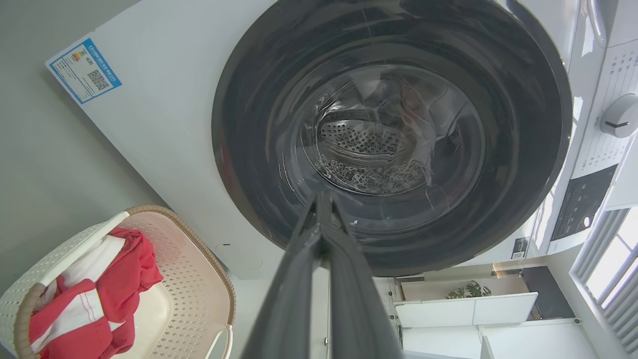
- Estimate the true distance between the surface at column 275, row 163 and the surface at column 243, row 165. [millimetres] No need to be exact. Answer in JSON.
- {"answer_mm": 50}
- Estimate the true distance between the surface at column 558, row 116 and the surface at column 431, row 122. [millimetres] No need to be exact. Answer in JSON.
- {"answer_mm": 142}
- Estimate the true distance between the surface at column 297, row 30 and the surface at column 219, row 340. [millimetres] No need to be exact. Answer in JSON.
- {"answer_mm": 550}
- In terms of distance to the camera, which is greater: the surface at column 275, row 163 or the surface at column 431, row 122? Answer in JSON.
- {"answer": "surface at column 275, row 163"}
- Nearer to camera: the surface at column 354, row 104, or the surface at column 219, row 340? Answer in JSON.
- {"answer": "surface at column 354, row 104"}
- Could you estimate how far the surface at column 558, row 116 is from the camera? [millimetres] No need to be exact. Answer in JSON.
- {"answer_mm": 275}
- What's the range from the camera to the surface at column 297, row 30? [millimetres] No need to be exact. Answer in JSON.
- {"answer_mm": 271}
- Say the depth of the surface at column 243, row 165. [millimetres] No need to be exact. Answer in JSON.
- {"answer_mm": 379}
